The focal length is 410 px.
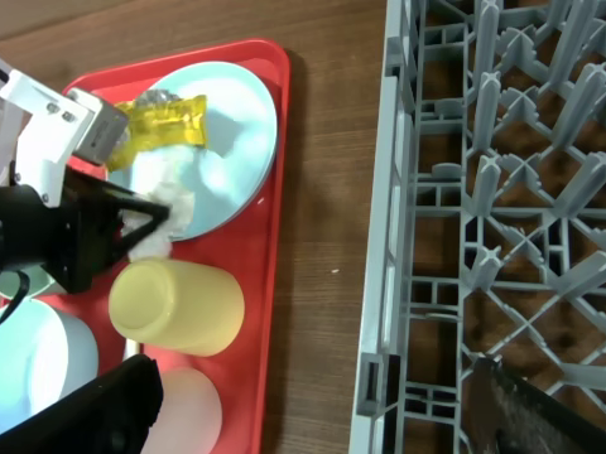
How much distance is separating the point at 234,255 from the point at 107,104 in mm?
154

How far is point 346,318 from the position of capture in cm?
31.0

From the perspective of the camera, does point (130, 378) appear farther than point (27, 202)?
No

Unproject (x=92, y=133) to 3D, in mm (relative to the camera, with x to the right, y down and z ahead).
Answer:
(-136, -61, 266)

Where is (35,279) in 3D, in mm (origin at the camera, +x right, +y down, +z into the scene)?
(-238, 47, 367)

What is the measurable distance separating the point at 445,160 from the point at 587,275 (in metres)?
0.133

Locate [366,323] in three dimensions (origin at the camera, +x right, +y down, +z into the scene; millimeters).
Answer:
(33, 50, 210)

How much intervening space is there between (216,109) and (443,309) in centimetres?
28.2

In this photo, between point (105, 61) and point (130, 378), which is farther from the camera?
point (105, 61)

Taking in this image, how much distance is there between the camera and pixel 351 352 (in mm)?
301

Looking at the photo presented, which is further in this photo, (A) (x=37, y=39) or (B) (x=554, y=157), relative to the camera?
(A) (x=37, y=39)

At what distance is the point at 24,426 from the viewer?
62 mm

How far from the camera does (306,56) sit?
0.397 m

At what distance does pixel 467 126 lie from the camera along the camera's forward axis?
30.8 centimetres

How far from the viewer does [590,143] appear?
0.936ft

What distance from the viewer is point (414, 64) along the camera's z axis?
1.029 ft

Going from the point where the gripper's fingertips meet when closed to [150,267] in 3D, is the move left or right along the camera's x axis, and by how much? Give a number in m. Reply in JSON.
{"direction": "left", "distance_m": 0.103}

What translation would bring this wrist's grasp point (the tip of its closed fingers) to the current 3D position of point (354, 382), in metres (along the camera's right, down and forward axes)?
(0.036, 0.078, 0.200)

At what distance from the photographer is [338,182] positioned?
13.59 inches

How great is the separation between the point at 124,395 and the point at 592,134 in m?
0.334

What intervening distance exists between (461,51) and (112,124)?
0.273 m

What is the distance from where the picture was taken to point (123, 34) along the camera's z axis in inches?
19.76

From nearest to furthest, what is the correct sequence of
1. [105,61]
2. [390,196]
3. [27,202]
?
1. [390,196]
2. [27,202]
3. [105,61]

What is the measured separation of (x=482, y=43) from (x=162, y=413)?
324 mm

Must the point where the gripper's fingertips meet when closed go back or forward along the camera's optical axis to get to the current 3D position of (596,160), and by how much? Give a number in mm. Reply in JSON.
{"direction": "forward", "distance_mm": 105}

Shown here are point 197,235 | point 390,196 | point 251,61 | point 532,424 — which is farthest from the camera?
point 251,61

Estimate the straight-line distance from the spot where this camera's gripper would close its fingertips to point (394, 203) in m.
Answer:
0.165
